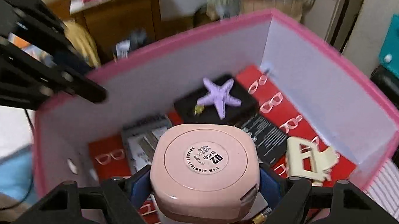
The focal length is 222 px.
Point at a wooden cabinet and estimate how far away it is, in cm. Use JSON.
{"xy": [118, 14], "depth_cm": 92.4}
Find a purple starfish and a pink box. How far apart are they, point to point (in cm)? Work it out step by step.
Purple starfish: pixel (218, 95), depth ≈ 26.6 cm
Pink box: pixel (178, 38), depth ≈ 21.6 cm
Difference in the image plane ≈ 7.0 cm
Depth difference = 26.6 − 21.6 = 5.0 cm
Distance = √(difference in the image plane² + depth difference²) = √(7.0² + 5.0²) = 8.6 cm
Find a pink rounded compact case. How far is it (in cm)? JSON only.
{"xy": [204, 164], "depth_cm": 12.9}
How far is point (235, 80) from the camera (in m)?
0.285
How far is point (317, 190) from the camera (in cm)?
8.2
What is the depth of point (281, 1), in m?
0.912
